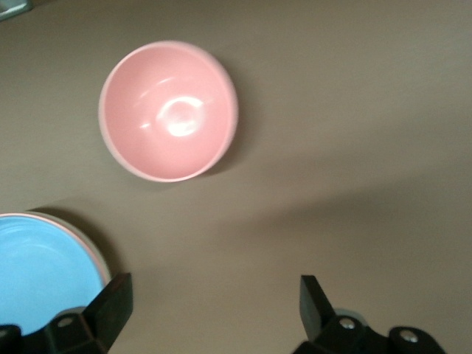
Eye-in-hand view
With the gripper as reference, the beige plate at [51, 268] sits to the left.
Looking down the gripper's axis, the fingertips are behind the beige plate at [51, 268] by eighteen centimetres.
